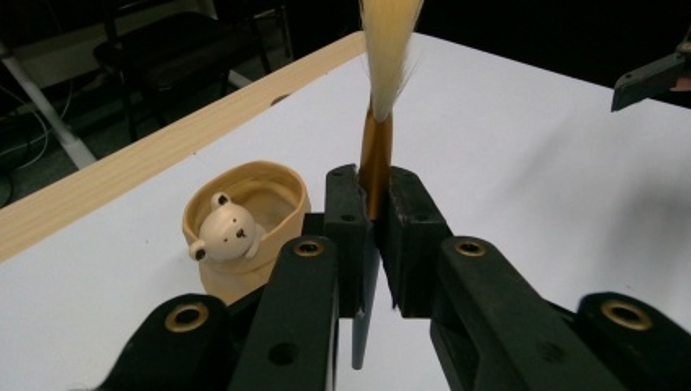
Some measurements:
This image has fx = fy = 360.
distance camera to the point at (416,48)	52.2 centimeters
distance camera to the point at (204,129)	43.4 centimeters
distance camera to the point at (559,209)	30.4 centimeters
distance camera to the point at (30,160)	136.6 centimeters
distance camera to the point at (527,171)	33.6 centimeters
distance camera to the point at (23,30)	116.5 centimeters
